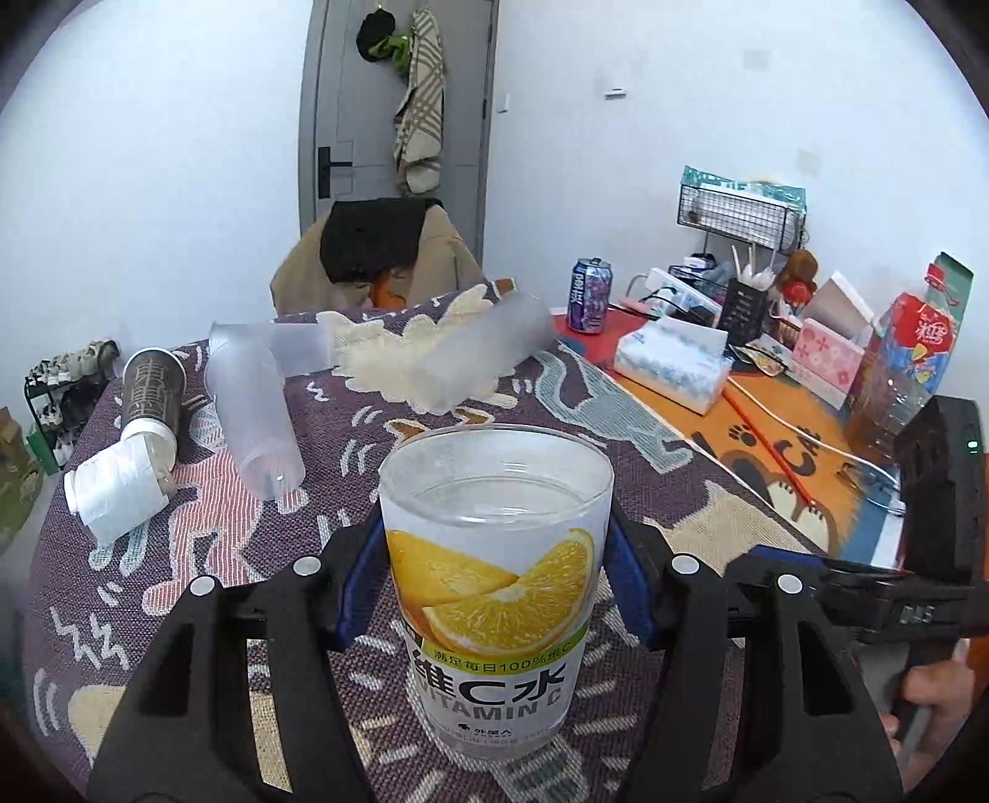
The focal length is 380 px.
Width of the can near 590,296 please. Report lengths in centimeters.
Close to 6 centimeters.
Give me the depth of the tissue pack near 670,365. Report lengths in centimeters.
43 centimeters from the camera.
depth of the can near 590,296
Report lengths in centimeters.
Somewhere near 56 centimeters.
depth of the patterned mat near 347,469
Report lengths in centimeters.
It's about 30 centimeters away.
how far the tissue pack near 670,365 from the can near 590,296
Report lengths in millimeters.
I get 190 millimeters.
